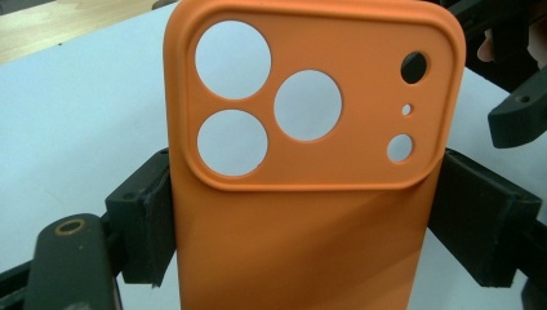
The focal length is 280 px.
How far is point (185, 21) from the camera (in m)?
0.061
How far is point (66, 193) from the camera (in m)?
0.211
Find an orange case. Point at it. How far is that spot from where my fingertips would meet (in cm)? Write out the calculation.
Where the fingertips would meet: pixel (298, 160), depth ≈ 11.2 cm
Orange case: pixel (301, 231), depth ≈ 8.2 cm
Forward = object depth - fingertip depth = 8.2 - 11.2 = -3.0 cm
Right of the fingertips ≈ -0.2 cm
Down from the fingertips ≈ 2.0 cm
Straight-line distance = sqrt(forward^2 + right^2 + down^2) = sqrt((-3.0)^2 + (-0.2)^2 + 2.0^2) = 3.6 cm
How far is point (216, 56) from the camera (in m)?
0.323
